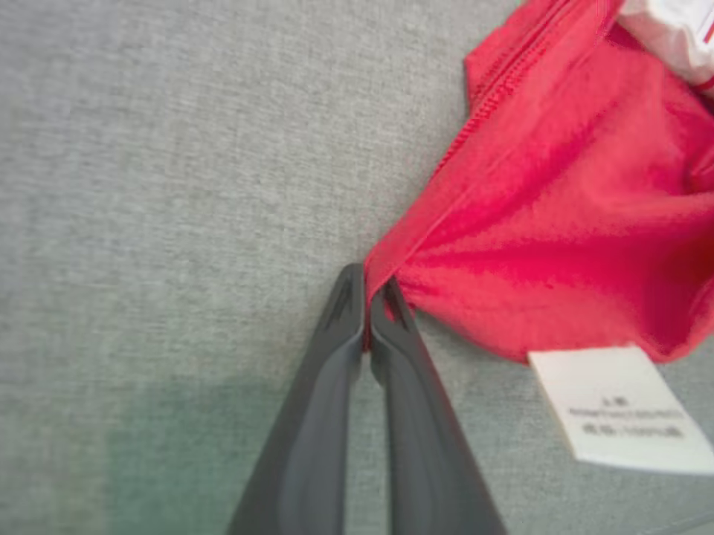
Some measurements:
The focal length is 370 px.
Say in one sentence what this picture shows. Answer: A dark gripper is pinching the edge of a piece of red cloth over a grey woven surface.
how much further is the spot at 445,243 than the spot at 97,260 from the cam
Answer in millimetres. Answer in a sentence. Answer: Compared with the spot at 97,260, the spot at 445,243 is farther from the lens by 29 mm.
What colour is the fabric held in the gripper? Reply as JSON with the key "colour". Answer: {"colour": "red"}
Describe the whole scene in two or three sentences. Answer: A gripper with two dark fingers reaches in from the bottom and holds a corner of a red cloth item lying on a grey, fabric-like surface. A white label with printed text sticks out from the cloth at the lower right. A bit of white material with red marks shows in the top right corner.
